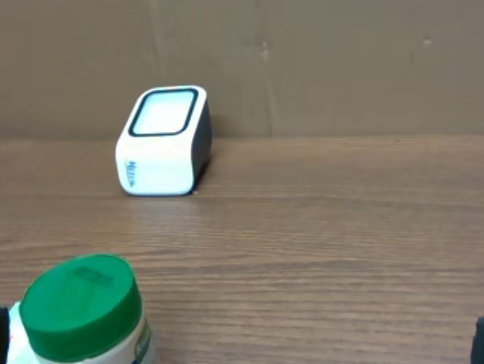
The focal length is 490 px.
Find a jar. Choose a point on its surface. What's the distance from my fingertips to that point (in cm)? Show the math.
Where the fingertips would meet: at (241, 332), depth ≈ 9.5 cm
Jar: at (81, 307), depth ≈ 26.7 cm
Forward = object depth − fingertip depth = 26.7 − 9.5 = 17.2 cm
Right of the fingertips ≈ -8.8 cm
Down from the fingertips ≈ 5.0 cm
Distance = √(forward² + right² + down²) = √(17.2² + (-8.8)² + 5.0²) = 20.0 cm
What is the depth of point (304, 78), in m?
0.610
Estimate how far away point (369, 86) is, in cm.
59.1
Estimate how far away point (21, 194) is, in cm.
59.8
